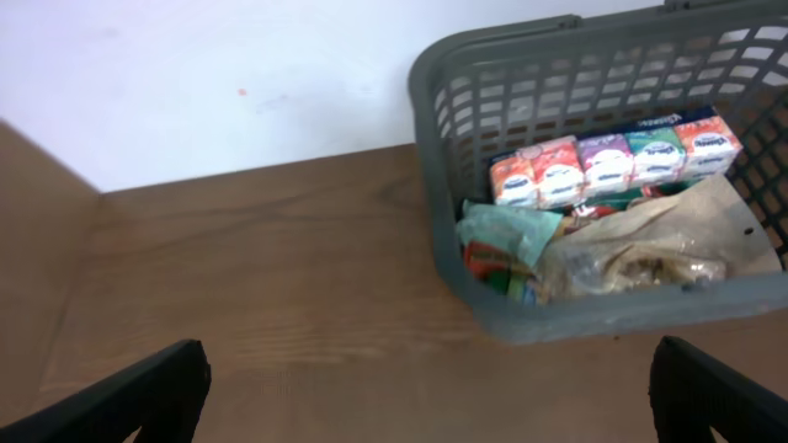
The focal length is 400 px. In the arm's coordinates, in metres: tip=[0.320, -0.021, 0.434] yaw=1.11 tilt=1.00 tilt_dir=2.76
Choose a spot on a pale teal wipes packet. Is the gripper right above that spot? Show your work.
Pale teal wipes packet: pixel (512, 228)
Spot straight below the gripper: (439, 439)
Gap right in the picture ≈ 0.105 m
Gap up in the picture ≈ 0.231 m
Picture right, in the arm's axes = (cos(yaw), sin(yaw)) = (cos(1.11), sin(1.11)) = (0.445, 0.896)
Picture up, in the arm's axes = (-sin(yaw), cos(yaw)) = (-0.896, 0.445)
Move = gap right * picture right + gap up * picture up = 0.105 * (0.445, 0.896) + 0.231 * (-0.896, 0.445) = (-0.160, 0.197) m
Target = tip + move = (0.320, -0.021) + (-0.160, 0.197) = (0.160, 0.176) m
Distance to move = sqrt((-0.160)^2 + 0.197^2) = 0.254 m
Lined up (within 0.02 m)? 0.254 >= 0.02, so no
